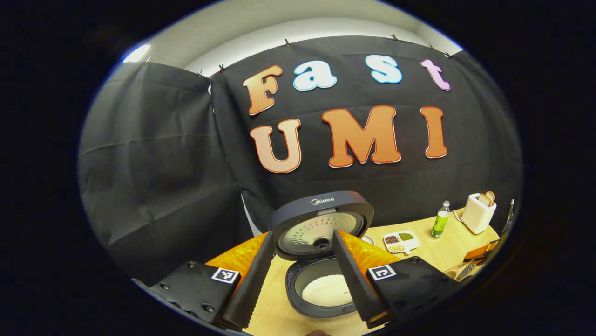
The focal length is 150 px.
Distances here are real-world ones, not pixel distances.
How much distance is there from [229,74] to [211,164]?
0.874m

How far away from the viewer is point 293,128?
0.789m

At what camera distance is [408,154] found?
0.572 m

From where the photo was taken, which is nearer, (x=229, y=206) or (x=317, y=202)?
(x=317, y=202)

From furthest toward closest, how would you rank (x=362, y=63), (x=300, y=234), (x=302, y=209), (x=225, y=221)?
(x=225, y=221) > (x=362, y=63) > (x=300, y=234) > (x=302, y=209)

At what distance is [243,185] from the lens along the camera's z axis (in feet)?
3.556

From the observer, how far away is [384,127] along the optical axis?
0.593m

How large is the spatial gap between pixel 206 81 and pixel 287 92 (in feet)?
2.683

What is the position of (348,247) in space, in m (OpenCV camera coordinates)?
(0.042, 0.074, 0.105)

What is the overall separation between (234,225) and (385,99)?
4.168 ft

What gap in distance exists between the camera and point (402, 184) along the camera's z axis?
1.998ft

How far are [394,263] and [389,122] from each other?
71.4 centimetres

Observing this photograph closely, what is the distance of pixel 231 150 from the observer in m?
1.014

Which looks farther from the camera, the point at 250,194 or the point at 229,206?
the point at 250,194

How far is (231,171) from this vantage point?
1.052 metres

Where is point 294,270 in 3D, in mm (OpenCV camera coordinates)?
(-8, 313, 319)

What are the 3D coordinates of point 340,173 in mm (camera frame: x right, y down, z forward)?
(219, 26, 742)

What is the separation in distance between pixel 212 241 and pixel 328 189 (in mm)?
770

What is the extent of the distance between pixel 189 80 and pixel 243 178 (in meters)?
0.992

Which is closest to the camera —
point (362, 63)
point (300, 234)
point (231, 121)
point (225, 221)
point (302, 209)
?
point (302, 209)

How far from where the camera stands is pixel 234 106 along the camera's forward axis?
3.215 feet

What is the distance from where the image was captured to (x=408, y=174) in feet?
1.931

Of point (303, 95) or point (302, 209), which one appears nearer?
point (302, 209)
